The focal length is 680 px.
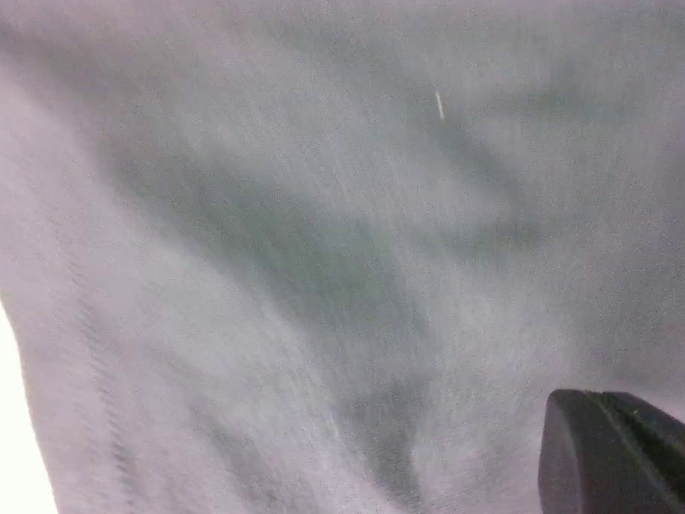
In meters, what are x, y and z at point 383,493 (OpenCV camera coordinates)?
(0.011, 0.065, 0.187)

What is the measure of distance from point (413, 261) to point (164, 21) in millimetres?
80

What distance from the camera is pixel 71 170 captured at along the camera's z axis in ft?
0.530

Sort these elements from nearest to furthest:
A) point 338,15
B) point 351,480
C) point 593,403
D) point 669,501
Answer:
point 669,501, point 593,403, point 338,15, point 351,480

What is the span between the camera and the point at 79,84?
156 mm

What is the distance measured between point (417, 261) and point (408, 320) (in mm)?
16

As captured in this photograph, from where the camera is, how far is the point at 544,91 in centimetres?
16.1

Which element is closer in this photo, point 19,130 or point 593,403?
point 593,403

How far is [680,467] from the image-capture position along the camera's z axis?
9.3 centimetres

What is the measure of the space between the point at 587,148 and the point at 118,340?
0.412ft

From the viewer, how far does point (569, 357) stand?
180 mm

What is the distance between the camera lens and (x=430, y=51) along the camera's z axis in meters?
0.156

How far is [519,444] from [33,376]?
12.8 centimetres

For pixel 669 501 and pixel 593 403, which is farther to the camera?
pixel 593 403

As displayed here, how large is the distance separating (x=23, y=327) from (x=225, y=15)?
91mm

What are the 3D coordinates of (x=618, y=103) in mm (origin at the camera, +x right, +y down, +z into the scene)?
(66, -37, 164)

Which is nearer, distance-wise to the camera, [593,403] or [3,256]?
[593,403]

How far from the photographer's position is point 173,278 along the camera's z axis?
17.0 cm

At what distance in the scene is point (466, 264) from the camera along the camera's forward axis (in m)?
0.172

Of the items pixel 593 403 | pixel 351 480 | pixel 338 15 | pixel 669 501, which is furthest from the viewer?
pixel 351 480

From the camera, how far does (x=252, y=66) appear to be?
15.6 cm

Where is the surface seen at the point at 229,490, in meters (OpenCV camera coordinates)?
(-0.031, 0.064, 0.185)

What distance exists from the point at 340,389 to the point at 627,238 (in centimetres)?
8.3
